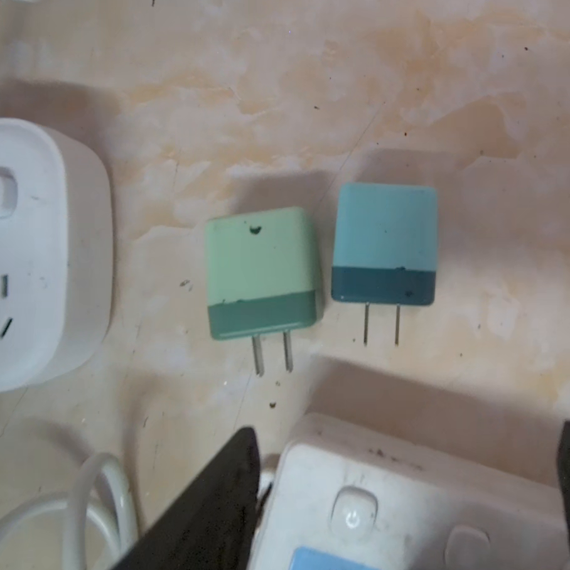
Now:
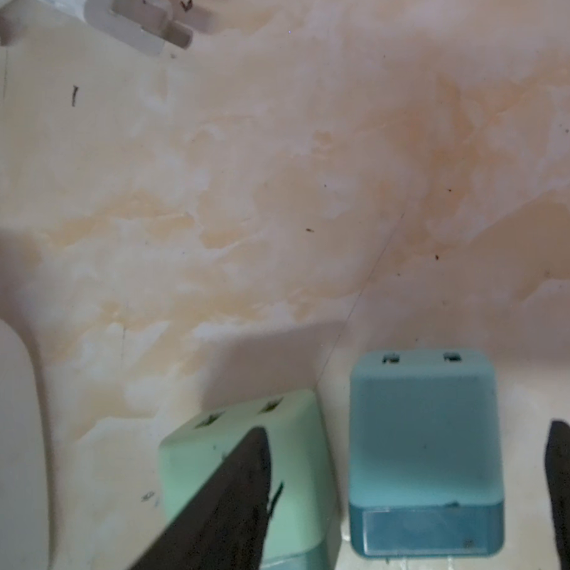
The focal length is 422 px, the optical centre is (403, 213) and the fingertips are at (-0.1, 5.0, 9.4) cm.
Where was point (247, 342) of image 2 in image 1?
[266, 181]
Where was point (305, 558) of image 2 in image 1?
[301, 296]
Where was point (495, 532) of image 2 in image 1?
[428, 291]
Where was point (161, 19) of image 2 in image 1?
out of view
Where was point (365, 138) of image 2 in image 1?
[361, 48]
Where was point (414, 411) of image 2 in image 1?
[380, 208]
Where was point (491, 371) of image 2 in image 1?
[434, 191]
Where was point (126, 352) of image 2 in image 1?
[177, 181]
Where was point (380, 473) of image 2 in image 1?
[354, 244]
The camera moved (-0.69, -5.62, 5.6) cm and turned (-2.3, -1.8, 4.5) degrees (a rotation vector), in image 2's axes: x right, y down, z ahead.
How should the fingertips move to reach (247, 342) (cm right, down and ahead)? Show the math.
Match in image 1: (266, 181)
Lens distortion: small
Without the rotation = (266, 181) rotated by (2.3, 1.8, -4.5) degrees = (277, 175)
Parallax in y = 175 - 342 = -167 px
Pixels from centre = 175 - 213 = -38 px
Depth = (focal length * move down - pixels from centre * move ahead) / parallax = (422 * (-5.62) - (-38) * 5.6) / (-167) = (-2371.64 - (-212.8)) / (-167) = -2158.84 / (-167) = 12.9 cm
Right of the camera: about -4.8 cm
Down from the camera: about 3.7 cm
Offset = (right, down, depth) - fingertips = (-4.8, 3.7, 12.9) - (-0.1, 5.0, 9.4) = (-4.7, -1.3, 3.5) cm
Would closing now pinch that exact spot? no
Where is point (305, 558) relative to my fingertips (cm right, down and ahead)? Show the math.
Match in image 1: (301, 296)
Lens distortion: small
Without the rotation = (301, 296) rotated by (2.3, 1.8, -4.5) degrees = (322, 285)
Parallax in y = 285 - 558 = -273 px
Pixels from centre = 285 - 213 = 72 px
Depth = (focal length * move down - pixels from centre * move ahead) / parallax = (422 * (-5.62) - 72 * 5.6) / (-273) = (-2371.64 - 403.2) / (-273) = -2774.84 / (-273) = 10.2 cm
Right of the camera: about -2.4 cm
Down from the camera: about 7.9 cm
Offset = (right, down, depth) - fingertips = (-2.4, 7.9, 10.2) - (-0.1, 5.0, 9.4) = (-2.3, 2.9, 0.8) cm
Would closing now pinch that exact spot? no
